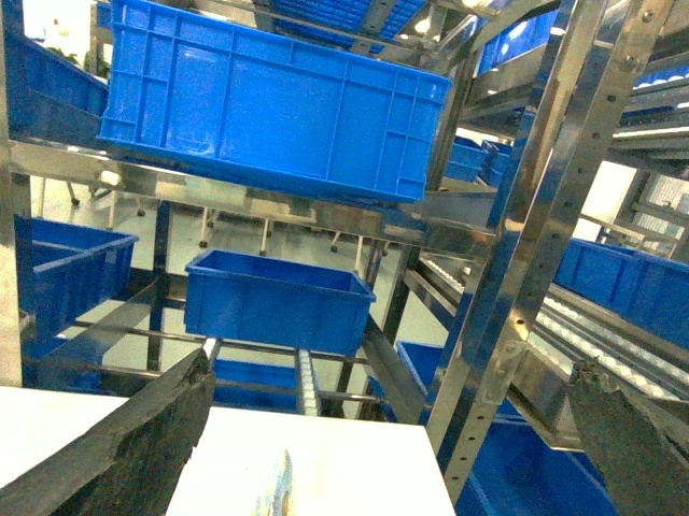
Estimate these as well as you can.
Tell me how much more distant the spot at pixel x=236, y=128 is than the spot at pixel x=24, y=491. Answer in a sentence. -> Depth-wise, the spot at pixel x=236, y=128 exceeds the spot at pixel x=24, y=491 by 17.9 in.
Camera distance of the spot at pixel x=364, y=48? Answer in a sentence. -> The camera's distance to the spot at pixel x=364, y=48 comes out to 39.8 in.
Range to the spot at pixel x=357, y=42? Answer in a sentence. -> The distance from the camera to the spot at pixel x=357, y=42 is 38.4 in.
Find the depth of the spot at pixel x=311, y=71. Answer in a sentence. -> Measured from the camera, the spot at pixel x=311, y=71 is 20.2 in away.
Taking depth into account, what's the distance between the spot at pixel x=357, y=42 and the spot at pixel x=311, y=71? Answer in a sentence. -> A straight line from the spot at pixel x=357, y=42 to the spot at pixel x=311, y=71 would be 21.2 in long.
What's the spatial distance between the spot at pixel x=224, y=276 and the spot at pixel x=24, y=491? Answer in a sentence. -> Taking depth into account, the spot at pixel x=224, y=276 and the spot at pixel x=24, y=491 are 39.2 in apart.
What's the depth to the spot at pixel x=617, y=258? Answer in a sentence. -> From the lens, the spot at pixel x=617, y=258 is about 48.4 in away.
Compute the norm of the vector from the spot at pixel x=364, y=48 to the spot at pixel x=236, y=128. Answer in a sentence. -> The 3D distance between the spot at pixel x=364, y=48 and the spot at pixel x=236, y=128 comes to 24.6 in.
